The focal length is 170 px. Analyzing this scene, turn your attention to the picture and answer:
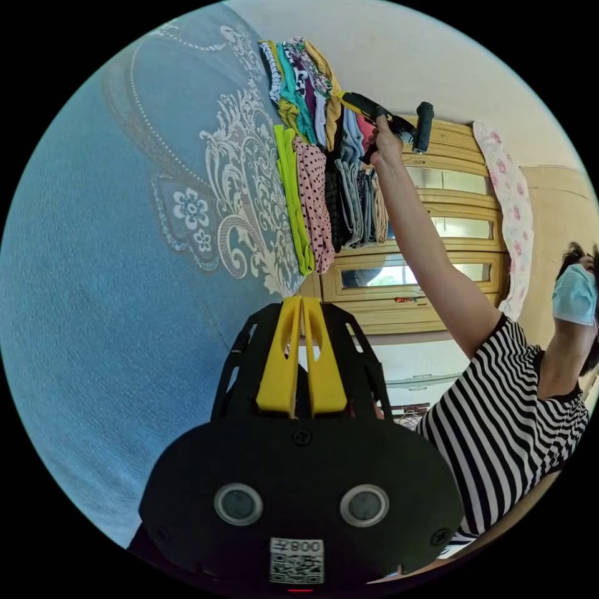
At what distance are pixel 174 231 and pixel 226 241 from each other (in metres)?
0.067

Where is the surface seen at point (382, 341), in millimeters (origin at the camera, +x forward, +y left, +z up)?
(1530, -750, -339)

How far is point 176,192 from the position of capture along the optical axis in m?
0.104

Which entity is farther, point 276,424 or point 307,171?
point 307,171

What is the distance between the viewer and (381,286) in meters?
1.457

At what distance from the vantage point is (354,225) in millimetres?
715

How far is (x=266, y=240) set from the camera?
0.853 feet

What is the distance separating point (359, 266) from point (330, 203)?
2.892ft

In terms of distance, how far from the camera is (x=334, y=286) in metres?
1.543

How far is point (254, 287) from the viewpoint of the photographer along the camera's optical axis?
0.220 m

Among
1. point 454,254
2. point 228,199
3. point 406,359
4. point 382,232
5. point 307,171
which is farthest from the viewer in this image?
point 406,359

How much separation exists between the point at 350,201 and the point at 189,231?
2.522ft

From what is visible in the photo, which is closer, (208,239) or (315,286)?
(208,239)

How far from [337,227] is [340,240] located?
95 mm

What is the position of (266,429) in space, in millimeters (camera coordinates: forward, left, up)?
(49, 12, -41)

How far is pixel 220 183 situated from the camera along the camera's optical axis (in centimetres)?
15.7

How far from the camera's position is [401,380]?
1608 millimetres

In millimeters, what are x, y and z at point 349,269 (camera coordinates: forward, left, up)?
(1466, -403, 314)

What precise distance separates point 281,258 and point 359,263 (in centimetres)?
126.0

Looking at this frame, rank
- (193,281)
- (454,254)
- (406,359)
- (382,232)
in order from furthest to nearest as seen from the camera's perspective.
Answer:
(406,359) → (454,254) → (382,232) → (193,281)

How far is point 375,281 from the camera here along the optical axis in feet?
4.785

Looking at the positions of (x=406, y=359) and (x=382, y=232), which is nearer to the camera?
(x=382, y=232)

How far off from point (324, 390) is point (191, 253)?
14.2 centimetres
